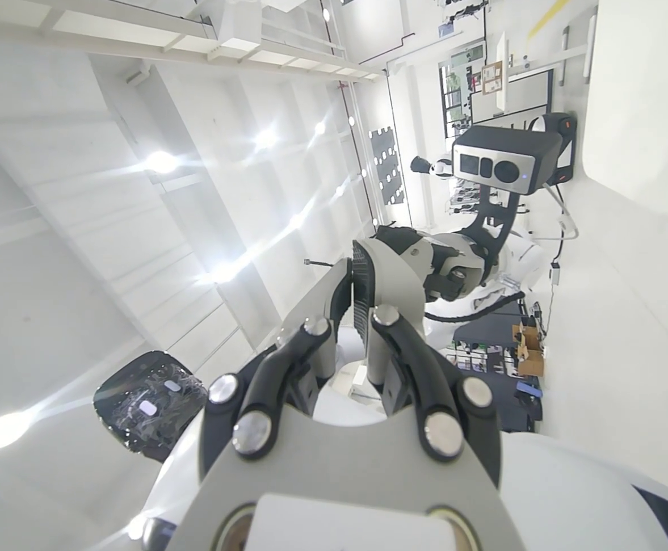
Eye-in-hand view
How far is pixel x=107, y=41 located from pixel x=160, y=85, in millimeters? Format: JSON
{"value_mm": 909}

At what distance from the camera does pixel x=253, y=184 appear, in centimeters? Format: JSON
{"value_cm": 445.2}

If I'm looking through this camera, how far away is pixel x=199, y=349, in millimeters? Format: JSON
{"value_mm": 3750}

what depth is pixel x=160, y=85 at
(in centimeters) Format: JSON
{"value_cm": 321.0}

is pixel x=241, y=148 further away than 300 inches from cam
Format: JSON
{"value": false}

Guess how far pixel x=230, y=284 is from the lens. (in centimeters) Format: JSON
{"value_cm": 434.7}

